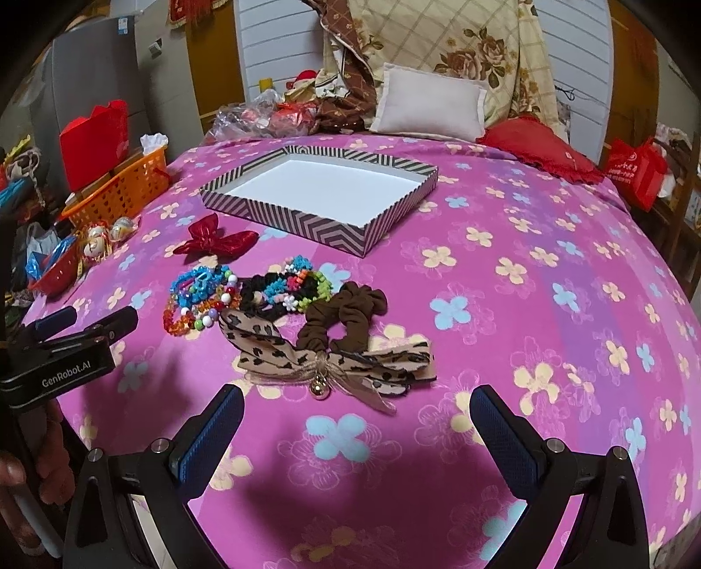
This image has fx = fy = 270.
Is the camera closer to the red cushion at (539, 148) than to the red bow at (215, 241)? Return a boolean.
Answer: false
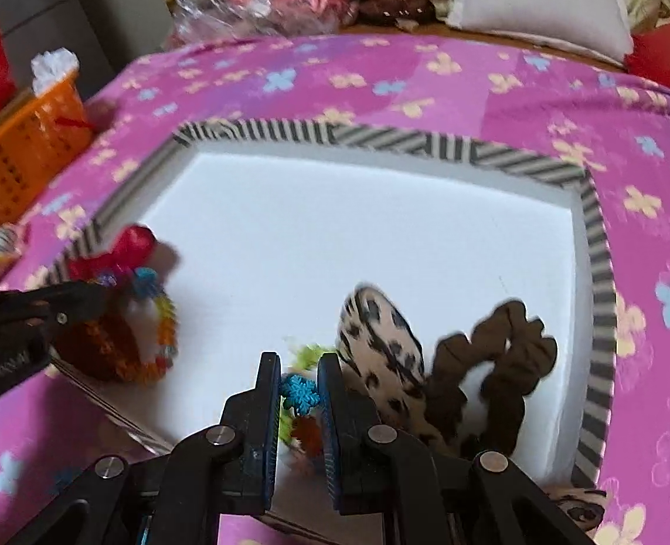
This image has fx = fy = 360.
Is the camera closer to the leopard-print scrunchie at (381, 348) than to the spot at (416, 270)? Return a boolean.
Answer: true
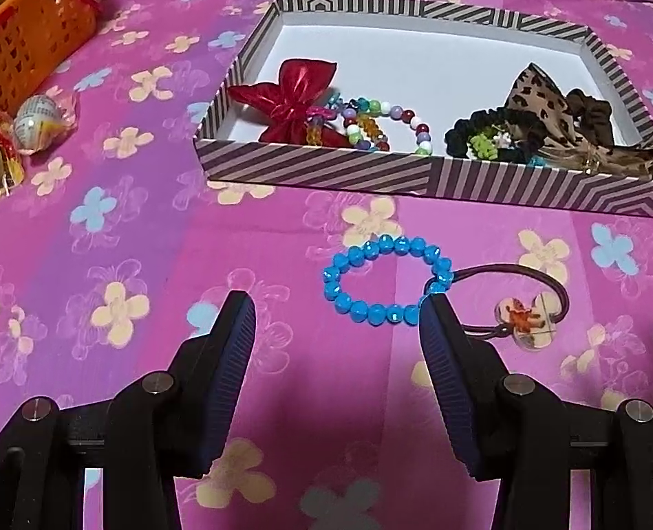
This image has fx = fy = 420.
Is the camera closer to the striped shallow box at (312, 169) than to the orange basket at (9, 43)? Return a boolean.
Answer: true
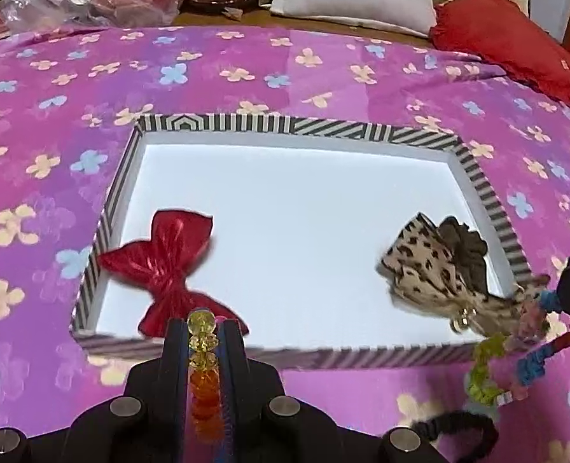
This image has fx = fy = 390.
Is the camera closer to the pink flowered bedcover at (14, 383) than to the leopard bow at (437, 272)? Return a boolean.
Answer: true
